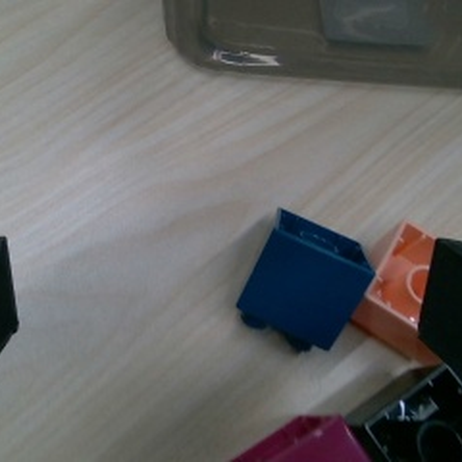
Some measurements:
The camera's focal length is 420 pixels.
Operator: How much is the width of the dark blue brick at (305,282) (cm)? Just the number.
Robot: 3.2
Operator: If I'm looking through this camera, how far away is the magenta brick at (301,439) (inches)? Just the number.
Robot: 4.1
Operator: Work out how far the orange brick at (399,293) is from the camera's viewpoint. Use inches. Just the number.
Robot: 5.0
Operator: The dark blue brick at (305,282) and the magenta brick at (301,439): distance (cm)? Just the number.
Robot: 4.4
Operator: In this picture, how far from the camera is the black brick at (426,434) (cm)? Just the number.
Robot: 11.1
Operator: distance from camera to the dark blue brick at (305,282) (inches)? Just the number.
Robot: 5.0
